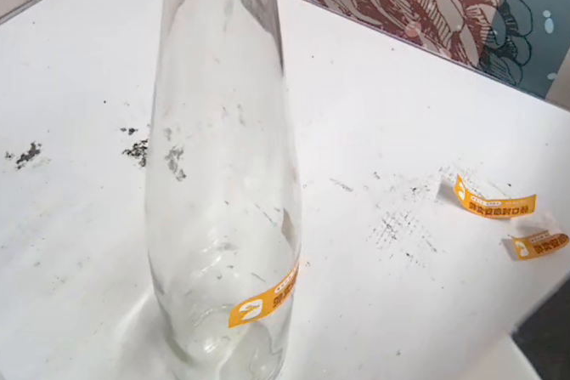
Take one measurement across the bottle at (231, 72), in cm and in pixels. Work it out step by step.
Actual span ≈ 4.5 cm
Edges: (157, 72), (283, 72)
Apparent span = 283 − 157 = 126 px
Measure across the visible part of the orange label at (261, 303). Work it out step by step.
Actual span ≈ 3.9 cm
Edges: (229, 327), (296, 279)
Apparent span = √((296 − 229)² + (327 − 279)²) = 82 px
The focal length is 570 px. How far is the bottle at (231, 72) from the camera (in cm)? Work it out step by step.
Distance = focal length × actual span ÷ apparent span = 570 × 4.5 ÷ 126 = 20.4 cm
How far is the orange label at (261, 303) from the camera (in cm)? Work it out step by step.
Distance = focal length × actual span ÷ apparent span = 570 × 3.9 ÷ 82 = 27.1 cm
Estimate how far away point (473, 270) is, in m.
0.444
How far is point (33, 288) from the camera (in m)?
0.388
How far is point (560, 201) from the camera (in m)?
0.504
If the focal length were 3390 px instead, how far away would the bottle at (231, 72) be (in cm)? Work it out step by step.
Distance = focal length × actual span ÷ apparent span = 3390 × 4.5 ÷ 126 = 121.1 cm
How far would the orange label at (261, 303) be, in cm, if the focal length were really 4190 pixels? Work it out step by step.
Distance = focal length × actual span ÷ apparent span = 4190 × 3.9 ÷ 82 = 199.3 cm
